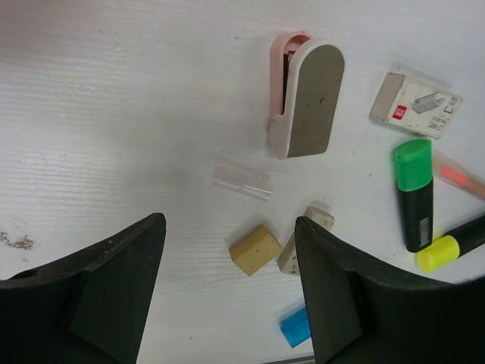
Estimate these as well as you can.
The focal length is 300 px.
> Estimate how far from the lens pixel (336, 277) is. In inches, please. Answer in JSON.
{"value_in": 3}
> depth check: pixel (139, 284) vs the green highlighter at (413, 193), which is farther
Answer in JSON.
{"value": "green highlighter at (413, 193)"}
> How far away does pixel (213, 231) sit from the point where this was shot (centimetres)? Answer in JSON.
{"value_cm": 20}
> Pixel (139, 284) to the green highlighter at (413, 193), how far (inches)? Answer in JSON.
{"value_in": 8}
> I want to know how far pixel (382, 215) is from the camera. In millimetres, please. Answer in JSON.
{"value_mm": 239}
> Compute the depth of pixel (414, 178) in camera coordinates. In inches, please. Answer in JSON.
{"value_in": 8}
